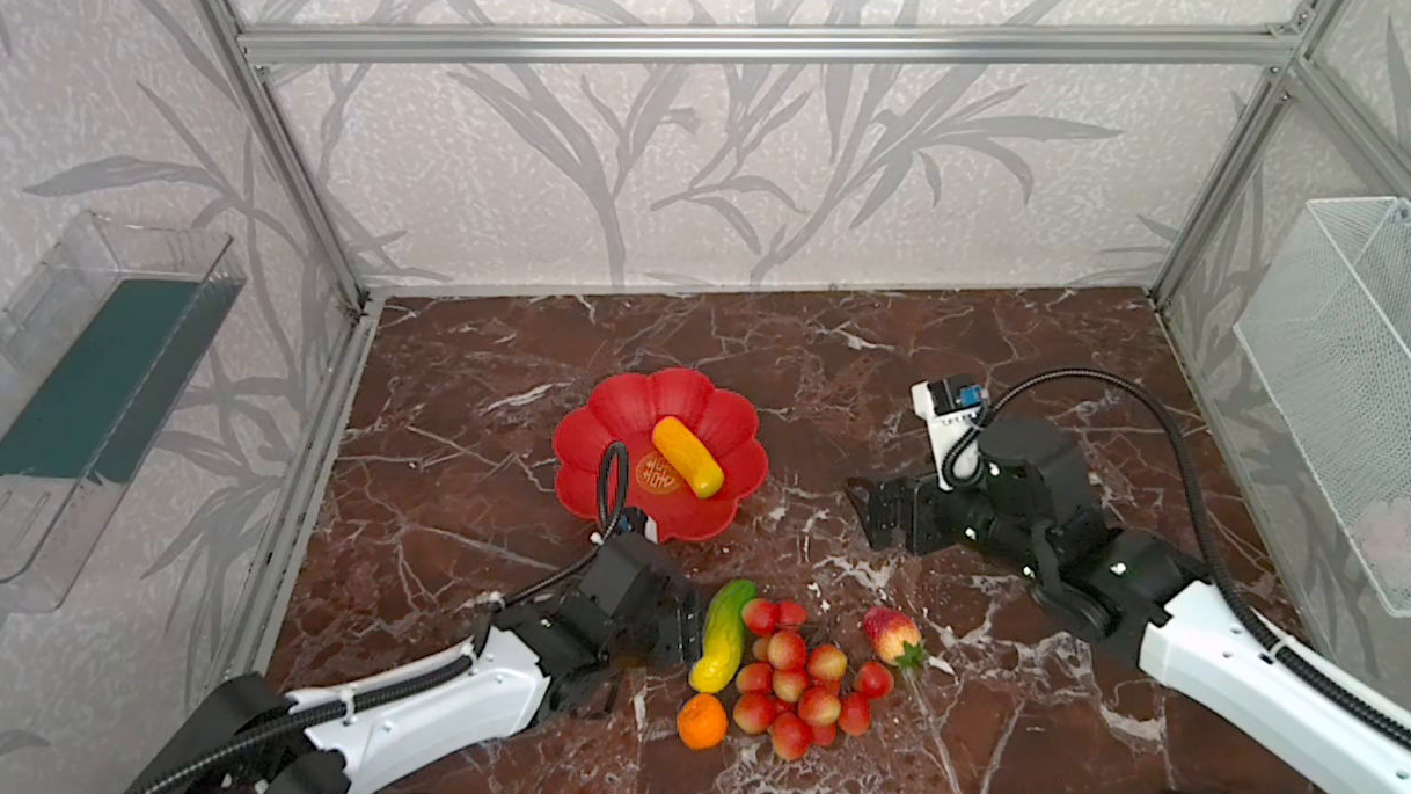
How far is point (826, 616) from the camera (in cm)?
93.1
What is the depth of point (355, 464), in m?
1.05
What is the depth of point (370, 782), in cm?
49.1
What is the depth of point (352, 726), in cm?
47.6
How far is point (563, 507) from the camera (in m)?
0.96
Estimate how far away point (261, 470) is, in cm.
104.2
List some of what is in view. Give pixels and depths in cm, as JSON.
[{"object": "yellow fake banana", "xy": [671, 436], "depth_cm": 103.4}, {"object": "fake orange", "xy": [701, 721], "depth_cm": 81.6}, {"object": "fake strawberry with green leaf", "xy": [894, 636], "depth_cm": 87.0}]
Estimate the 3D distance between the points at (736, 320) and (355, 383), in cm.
52.7
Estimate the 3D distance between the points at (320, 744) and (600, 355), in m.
0.75
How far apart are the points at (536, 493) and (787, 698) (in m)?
0.39
